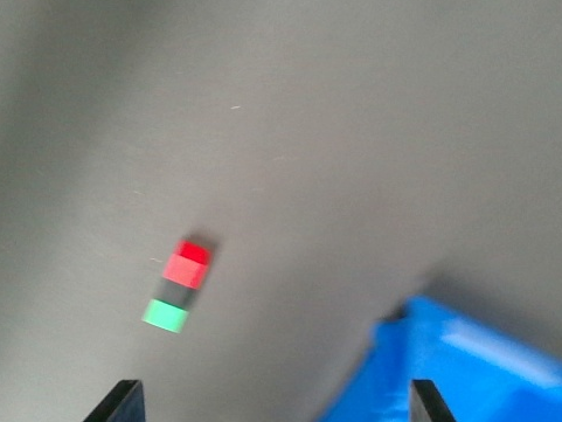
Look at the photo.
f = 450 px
Input: Given 78 cm, is pixel x=526, y=138 nearer the camera than that? True or false?
Output: true
Input: If I'm looking through this camera, how far away is the red cube at pixel x=187, y=261? Use cm. A rough figure will do.
Output: Measured from the camera, the red cube at pixel x=187, y=261 is 49 cm away.
Input: Is pixel x=39, y=359 in front of pixel x=387, y=348, as seen from the camera? True or false?
Output: false
Input: how far away is pixel x=184, y=419 from the red cube at pixel x=187, y=261
Use cm. A rough figure will do.
Output: The red cube at pixel x=187, y=261 and pixel x=184, y=419 are 24 cm apart.
Input: Please tell me the depth of pixel x=184, y=419 as seen from the camera. Use cm. A rough figure will do.
Output: In camera coordinates, pixel x=184, y=419 has a depth of 58 cm.
